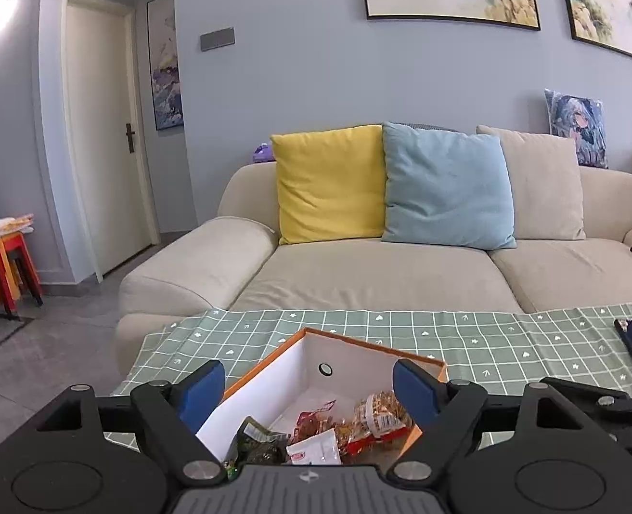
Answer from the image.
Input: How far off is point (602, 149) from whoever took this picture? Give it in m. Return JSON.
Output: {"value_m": 1.19}
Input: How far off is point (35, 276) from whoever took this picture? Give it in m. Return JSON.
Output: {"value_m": 1.89}
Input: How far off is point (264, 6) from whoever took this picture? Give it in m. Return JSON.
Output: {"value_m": 1.32}
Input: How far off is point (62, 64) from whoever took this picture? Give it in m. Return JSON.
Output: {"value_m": 1.65}
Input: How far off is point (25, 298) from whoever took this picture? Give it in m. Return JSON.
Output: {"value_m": 1.98}
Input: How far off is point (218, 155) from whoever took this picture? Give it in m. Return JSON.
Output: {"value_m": 1.59}
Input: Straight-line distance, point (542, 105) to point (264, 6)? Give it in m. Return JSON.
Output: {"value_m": 1.31}
